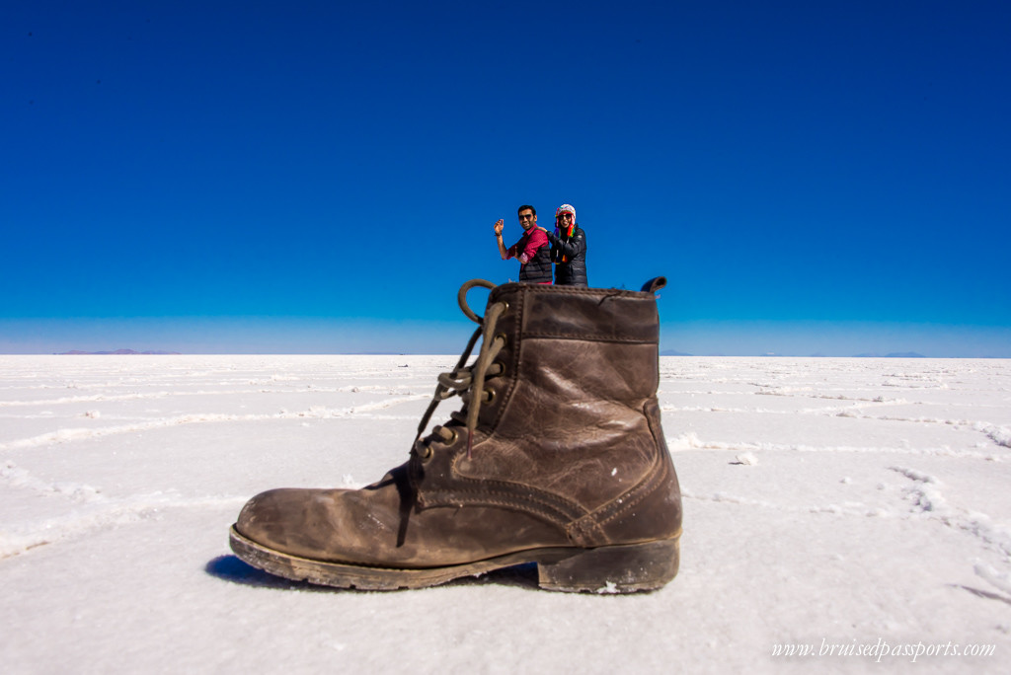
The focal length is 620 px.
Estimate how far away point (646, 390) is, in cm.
44.0
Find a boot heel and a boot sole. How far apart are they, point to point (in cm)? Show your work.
Boot heel: pixel (614, 567), depth ≈ 40.1 cm
Boot sole: pixel (548, 568), depth ≈ 40.2 cm
Gap in the image plane ≈ 4.3 cm
Depth gap = 40.2 - 40.1 = 0.1 cm
Straight-line distance = √(gap in the image plane² + depth gap²) = √(4.3² + 0.1²) = 4.3 cm
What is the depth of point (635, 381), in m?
0.43
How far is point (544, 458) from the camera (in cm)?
41.3
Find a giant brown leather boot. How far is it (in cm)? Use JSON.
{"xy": [509, 465], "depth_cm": 41.3}
